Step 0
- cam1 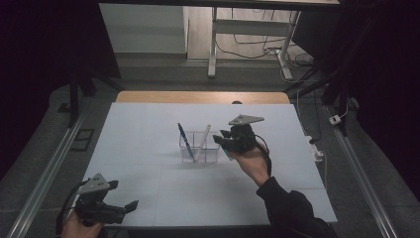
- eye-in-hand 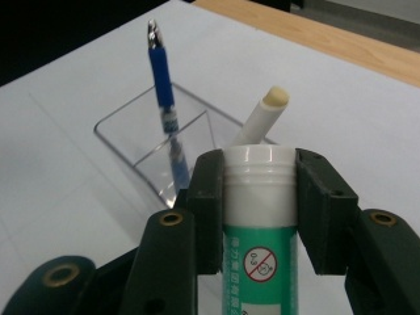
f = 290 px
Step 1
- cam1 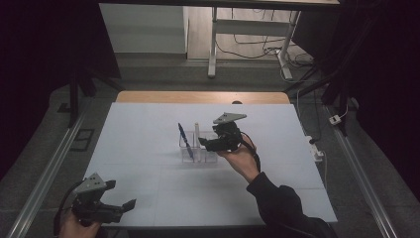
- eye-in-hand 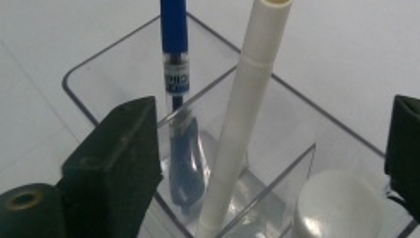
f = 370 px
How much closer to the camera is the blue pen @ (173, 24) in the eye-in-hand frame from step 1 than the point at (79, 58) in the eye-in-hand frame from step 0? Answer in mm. 285 millimetres.
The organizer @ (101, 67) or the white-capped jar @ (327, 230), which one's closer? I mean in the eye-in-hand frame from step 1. The white-capped jar.
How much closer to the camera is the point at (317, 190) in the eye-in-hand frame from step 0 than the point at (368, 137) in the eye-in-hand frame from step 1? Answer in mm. 160 millimetres.
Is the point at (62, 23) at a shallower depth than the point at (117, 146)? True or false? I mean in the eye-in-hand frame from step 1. False.
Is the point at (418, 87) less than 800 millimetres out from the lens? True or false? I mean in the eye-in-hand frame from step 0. True.
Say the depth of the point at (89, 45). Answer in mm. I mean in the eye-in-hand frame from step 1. Approx. 308 millimetres.
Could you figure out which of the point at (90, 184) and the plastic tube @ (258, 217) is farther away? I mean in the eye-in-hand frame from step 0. The point at (90, 184).
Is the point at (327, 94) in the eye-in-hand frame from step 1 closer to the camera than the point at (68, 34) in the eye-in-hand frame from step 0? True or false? True.
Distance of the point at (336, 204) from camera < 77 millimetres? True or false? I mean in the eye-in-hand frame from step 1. False.
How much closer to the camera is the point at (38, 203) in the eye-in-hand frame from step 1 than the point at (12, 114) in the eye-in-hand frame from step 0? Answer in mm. 312 millimetres.
